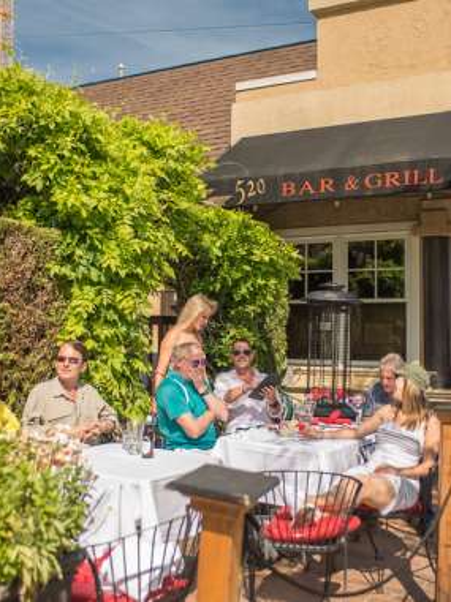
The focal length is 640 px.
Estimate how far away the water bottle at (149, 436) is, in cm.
374.7
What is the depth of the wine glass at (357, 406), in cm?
744.9
